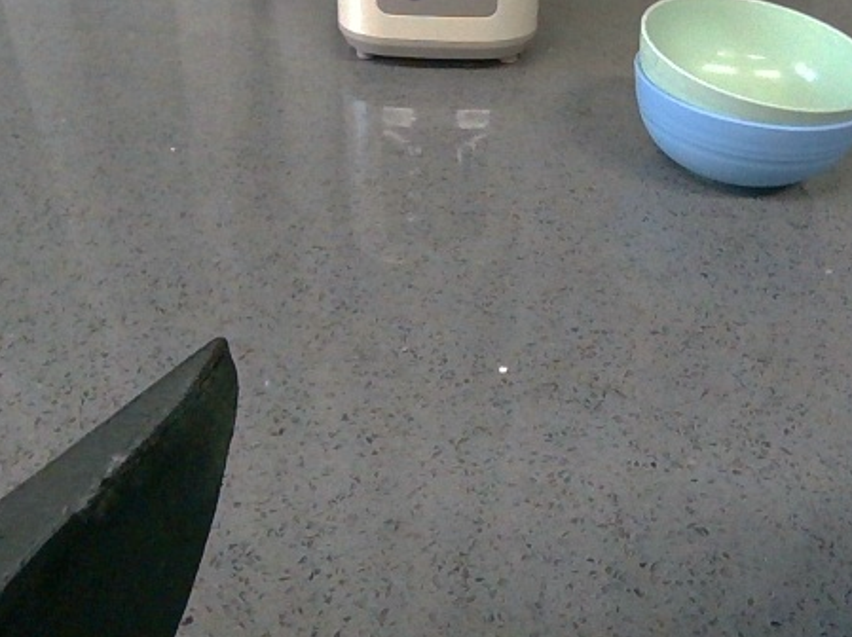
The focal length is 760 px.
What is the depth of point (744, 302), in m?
0.350
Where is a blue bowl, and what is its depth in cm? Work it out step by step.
Location: (750, 154)
Opposite edges: (640, 112), (844, 154)
Span in pixels = √((844 - 640)² + (154 - 112)²) = 208 px
Physical span ≈ 11.1 cm
Distance = focal length × physical span / span in pixels = 760 × 11.1 / 208 = 40.6 cm
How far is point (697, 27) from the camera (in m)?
0.480
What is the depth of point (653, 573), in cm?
23.6
